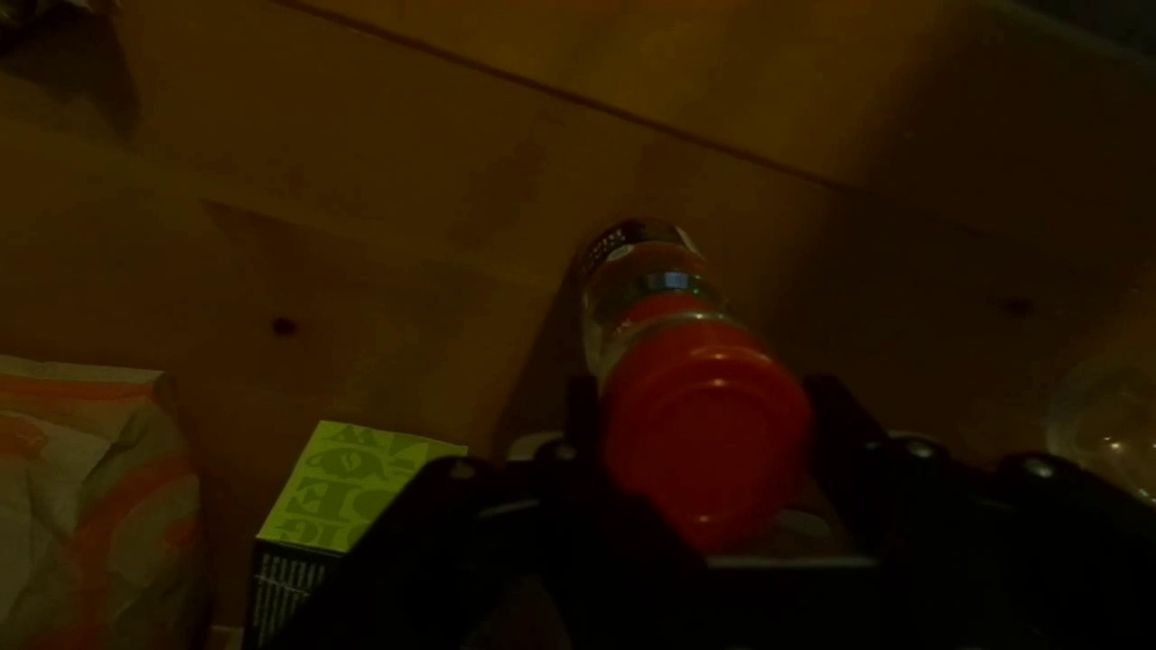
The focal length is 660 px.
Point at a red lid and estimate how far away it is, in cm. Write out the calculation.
Pixel: (708, 409)
Edges: (628, 352), (782, 507)
Size in the image = sqrt((782 - 628)**2 + (507 - 352)**2) = 218 px
True size ~ 5.2 cm
Distance = focal length * true size / size in the image = 660 * 5.2 / 218 = 15.7 cm
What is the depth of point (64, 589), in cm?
20.8
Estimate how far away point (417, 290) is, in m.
0.281
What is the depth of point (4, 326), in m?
0.275
